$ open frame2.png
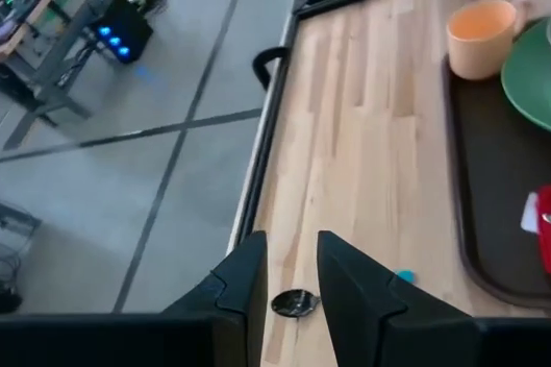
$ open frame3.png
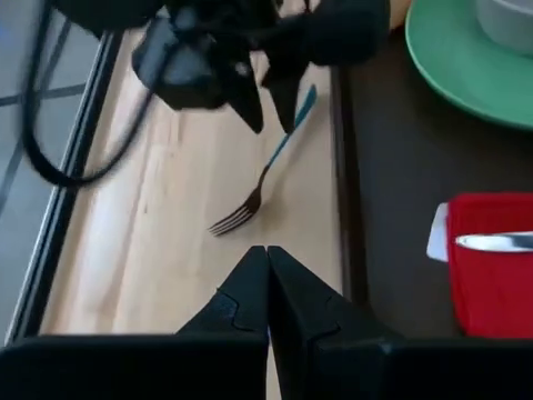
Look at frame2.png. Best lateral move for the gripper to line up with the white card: right.
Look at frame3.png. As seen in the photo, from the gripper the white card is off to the right.
